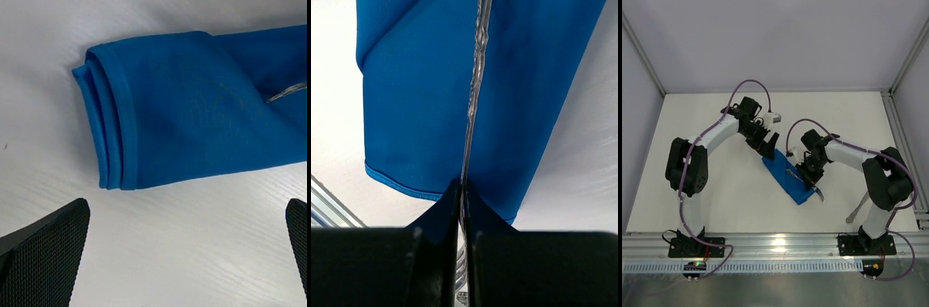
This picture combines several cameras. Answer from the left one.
[request] What is the distance that the fingertips are from the narrow blue case at pixel (193, 113) (m)? Return JSON.
[reply] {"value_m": 0.073}
